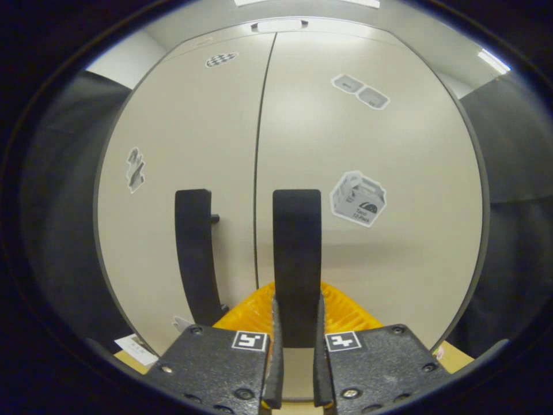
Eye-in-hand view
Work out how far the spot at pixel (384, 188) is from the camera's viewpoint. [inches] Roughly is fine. Roughly 6 in.
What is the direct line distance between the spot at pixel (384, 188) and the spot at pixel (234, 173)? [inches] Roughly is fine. Roughly 5 in.
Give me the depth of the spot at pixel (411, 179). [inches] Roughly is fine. Roughly 5 in.
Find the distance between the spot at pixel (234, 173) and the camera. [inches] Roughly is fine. Roughly 6 in.
